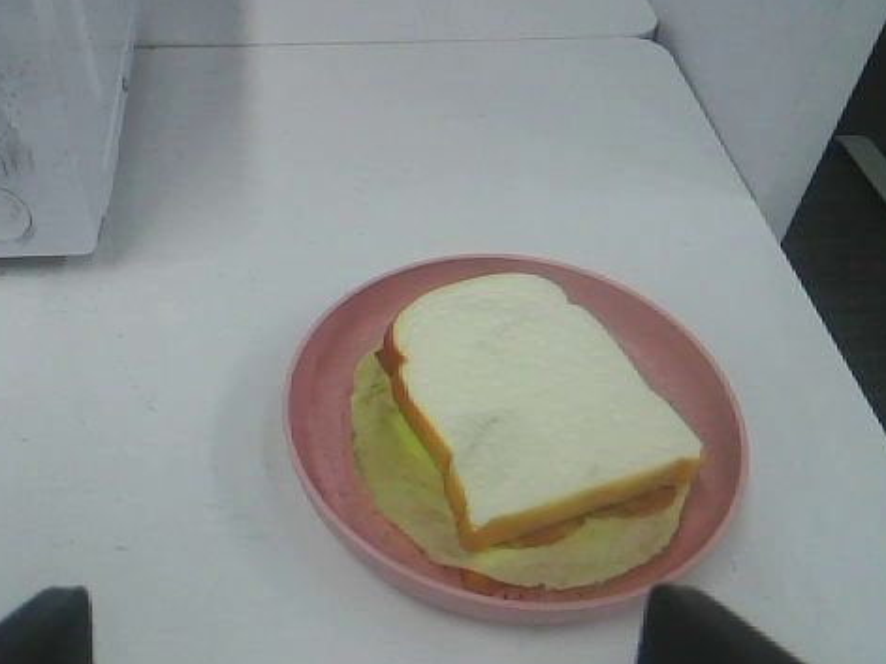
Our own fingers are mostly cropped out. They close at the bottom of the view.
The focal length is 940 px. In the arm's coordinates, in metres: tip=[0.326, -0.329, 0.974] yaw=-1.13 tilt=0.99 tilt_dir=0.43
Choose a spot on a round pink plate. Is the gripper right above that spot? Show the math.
Round pink plate: pixel (332, 354)
Spot straight below the gripper: below the image
Offset right in the image ≈ -0.007 m
Offset up in the image ≈ 0.251 m
Image right, in the arm's axes = (cos(yaw), sin(yaw)) = (cos(-1.13), sin(-1.13)) = (0.427, -0.904)
Image up, in the arm's axes = (-sin(yaw), cos(yaw)) = (0.904, 0.427)
Move = offset right * image right + offset up * image up = -0.007 * (0.427, -0.904) + 0.251 * (0.904, 0.427) = (0.224, 0.114) m
Target = tip + move = (0.326, -0.329) + (0.224, 0.114) = (0.550, -0.215) m
Length of the move = sqrt(0.224^2 + 0.114^2) = 0.251 m
Lined up (within 0.02 m)? 0.251 >= 0.02, so no
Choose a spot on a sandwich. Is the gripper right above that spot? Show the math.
Sandwich: pixel (538, 411)
Spot straight below the gripper: below the image
Offset right in the image ≈ 0.084 m
Offset up in the image ≈ 0.192 m
Image right, in the arm's axes = (cos(yaw), sin(yaw)) = (cos(-1.13), sin(-1.13)) = (0.427, -0.904)
Image up, in the arm's axes = (-sin(yaw), cos(yaw)) = (0.904, 0.427)
Move = offset right * image right + offset up * image up = 0.084 * (0.427, -0.904) + 0.192 * (0.904, 0.427) = (0.209, 0.006) m
Target = tip + move = (0.326, -0.329) + (0.209, 0.006) = (0.535, -0.323) m
Length of the move = sqrt(0.209^2 + 0.006^2) = 0.209 m
Lined up (within 0.02 m)? 0.209 >= 0.02, so no
